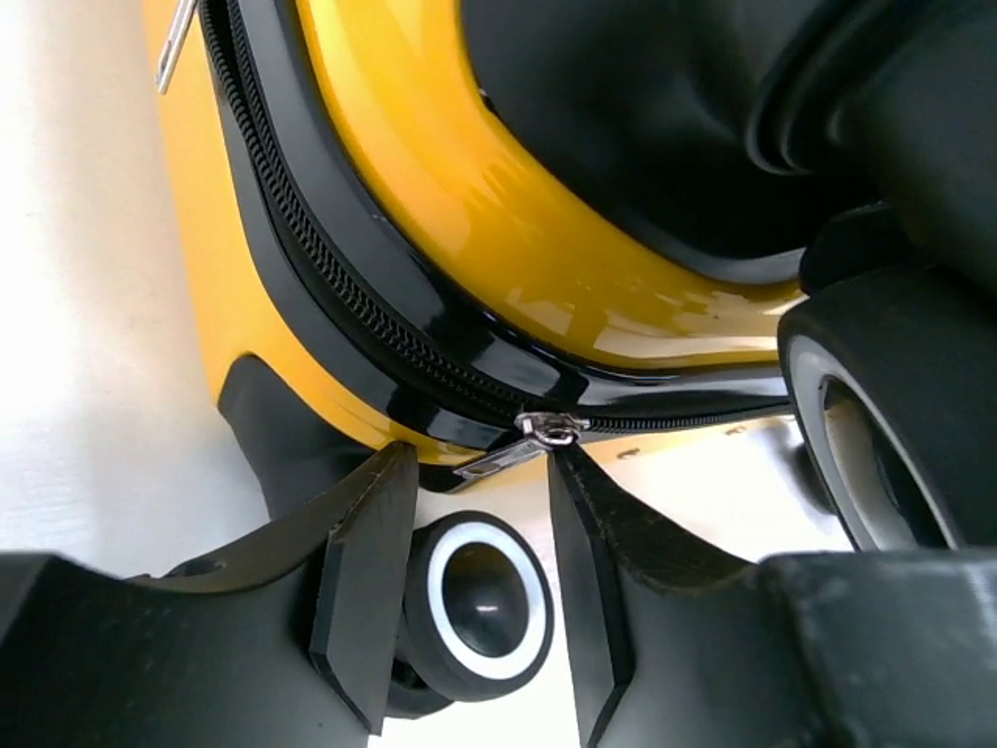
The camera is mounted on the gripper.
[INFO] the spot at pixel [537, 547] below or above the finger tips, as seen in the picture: below
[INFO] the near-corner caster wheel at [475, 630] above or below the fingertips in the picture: below
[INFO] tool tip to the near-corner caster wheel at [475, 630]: 6.6 cm
